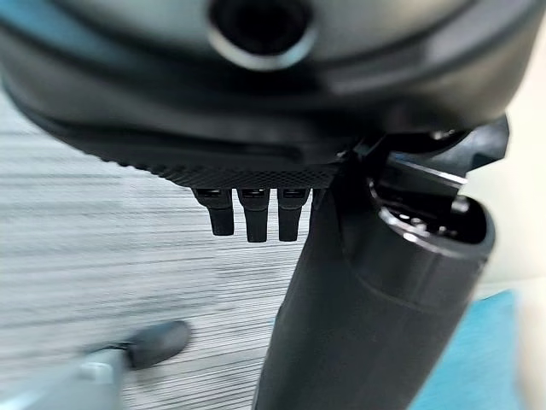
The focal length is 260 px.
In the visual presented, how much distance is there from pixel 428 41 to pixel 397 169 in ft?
0.090

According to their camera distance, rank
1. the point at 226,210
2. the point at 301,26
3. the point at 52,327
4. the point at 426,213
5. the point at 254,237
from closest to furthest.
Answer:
the point at 301,26, the point at 426,213, the point at 226,210, the point at 254,237, the point at 52,327

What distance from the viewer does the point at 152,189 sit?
59.2cm

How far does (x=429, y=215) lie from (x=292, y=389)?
0.249 ft

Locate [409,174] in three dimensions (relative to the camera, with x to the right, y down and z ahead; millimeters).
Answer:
(31, -10, 64)

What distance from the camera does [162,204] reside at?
0.591 meters

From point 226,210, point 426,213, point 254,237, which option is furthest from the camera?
point 254,237

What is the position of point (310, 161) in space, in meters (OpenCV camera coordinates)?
(0.006, -0.014, 0.068)

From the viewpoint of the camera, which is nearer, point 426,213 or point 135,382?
point 426,213

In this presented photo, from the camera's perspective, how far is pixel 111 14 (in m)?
0.040

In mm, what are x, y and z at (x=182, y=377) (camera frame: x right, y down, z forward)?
(-212, 333, 533)

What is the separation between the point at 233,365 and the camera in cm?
55.9

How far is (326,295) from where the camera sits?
77 mm

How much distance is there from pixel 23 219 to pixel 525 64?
75.2cm

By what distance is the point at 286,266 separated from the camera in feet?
2.063

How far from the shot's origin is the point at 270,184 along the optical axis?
0.296 feet

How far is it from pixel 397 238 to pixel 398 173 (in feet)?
0.054

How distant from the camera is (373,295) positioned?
0.068 metres

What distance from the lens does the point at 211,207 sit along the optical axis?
0.443 ft

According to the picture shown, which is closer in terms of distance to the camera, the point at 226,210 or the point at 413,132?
the point at 413,132

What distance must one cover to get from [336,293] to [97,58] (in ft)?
0.246

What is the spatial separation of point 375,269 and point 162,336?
553mm

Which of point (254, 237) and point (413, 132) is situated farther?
point (254, 237)
